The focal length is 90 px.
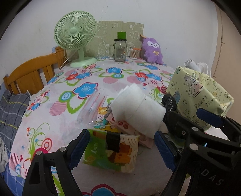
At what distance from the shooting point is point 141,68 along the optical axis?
1.423 feet

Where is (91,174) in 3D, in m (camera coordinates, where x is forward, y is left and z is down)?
(0.105, 0.045, 0.104)

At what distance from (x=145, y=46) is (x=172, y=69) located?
23.5 cm

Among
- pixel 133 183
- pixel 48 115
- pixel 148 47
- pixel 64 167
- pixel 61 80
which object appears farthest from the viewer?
pixel 148 47

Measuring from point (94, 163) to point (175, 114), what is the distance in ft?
0.395

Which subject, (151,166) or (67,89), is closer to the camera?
(151,166)

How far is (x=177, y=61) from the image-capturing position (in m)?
0.692

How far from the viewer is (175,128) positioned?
88mm

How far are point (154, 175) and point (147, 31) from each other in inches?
30.52

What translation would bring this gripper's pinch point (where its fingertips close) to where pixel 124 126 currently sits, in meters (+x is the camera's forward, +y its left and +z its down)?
(0.013, -0.004, -0.002)

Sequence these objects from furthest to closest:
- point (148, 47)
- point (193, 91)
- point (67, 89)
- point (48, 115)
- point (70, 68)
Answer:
point (148, 47) → point (70, 68) → point (67, 89) → point (48, 115) → point (193, 91)

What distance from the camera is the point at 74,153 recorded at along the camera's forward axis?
0.067 meters

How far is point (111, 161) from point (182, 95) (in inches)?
7.90

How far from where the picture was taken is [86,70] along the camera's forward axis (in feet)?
1.289

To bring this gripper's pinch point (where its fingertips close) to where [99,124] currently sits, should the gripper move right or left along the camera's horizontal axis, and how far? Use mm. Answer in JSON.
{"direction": "left", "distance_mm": 37}

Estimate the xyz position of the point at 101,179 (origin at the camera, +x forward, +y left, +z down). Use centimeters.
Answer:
(10.1, 2.9, 10.9)

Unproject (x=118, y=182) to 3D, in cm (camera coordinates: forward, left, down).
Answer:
(10.0, 0.4, 11.1)

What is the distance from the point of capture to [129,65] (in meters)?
0.456

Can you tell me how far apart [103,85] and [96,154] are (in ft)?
0.751

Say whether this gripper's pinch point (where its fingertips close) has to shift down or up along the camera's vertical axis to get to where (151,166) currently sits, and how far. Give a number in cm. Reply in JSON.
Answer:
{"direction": "down", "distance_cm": 6.3}

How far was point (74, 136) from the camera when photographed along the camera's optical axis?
6.02 inches

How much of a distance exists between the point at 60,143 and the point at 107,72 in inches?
12.34

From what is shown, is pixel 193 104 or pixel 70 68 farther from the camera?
pixel 70 68

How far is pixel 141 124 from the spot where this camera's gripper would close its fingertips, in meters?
0.031

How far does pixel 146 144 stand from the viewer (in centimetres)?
14.3

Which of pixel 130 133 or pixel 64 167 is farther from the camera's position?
pixel 130 133

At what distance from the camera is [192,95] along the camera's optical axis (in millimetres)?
152
